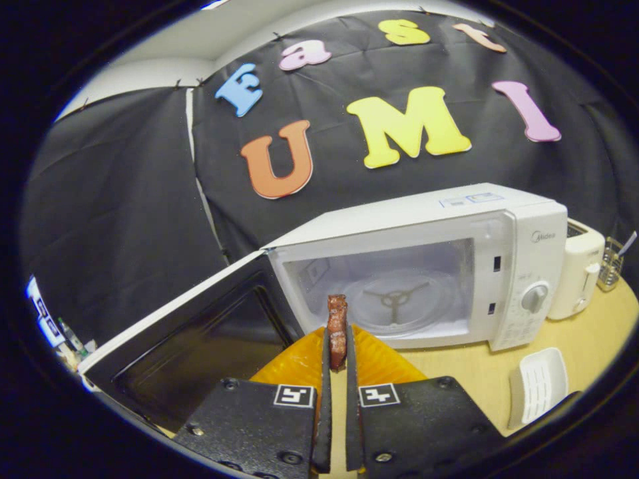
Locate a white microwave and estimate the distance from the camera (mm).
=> <467, 233>, 206 mm
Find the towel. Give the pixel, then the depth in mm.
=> No towel in view
